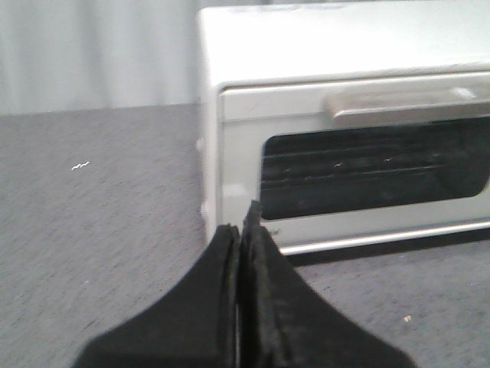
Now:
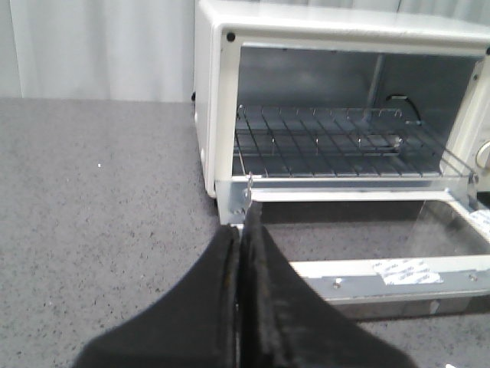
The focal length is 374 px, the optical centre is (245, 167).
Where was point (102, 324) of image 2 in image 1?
out of view
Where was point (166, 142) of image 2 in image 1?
[172, 164]
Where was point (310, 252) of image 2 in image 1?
hidden
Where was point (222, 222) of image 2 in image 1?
hidden
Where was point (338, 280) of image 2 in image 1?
out of view
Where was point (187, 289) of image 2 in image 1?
on the gripper
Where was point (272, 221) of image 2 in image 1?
hidden
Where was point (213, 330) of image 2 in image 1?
on the gripper
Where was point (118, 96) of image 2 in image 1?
[117, 102]
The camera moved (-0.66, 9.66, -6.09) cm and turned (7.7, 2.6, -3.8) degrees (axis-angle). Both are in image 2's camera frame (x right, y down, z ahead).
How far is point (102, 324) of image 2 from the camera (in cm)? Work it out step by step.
Match in image 1: out of view, so can't triangulate
Depth ~ 28.3 cm
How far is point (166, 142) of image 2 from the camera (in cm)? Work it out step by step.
Match in image 1: (172, 164)
Lens distortion: small
With the camera's turn undone = (172, 164) rotated by (-7.7, -2.6, 3.8) degrees = (152, 209)
Parallax in y = 209 - 142 = 67 px
Pixels from centre = 209 - 167 = 42 px
Depth = (focal length * move down - pixels from centre * move ahead) / parallax = (374 * 9.66 - 42 * (-6.09)) / 67 = (3612.84 - (-255.78)) / 67 = 3868.62 / 67 = 57.7 cm
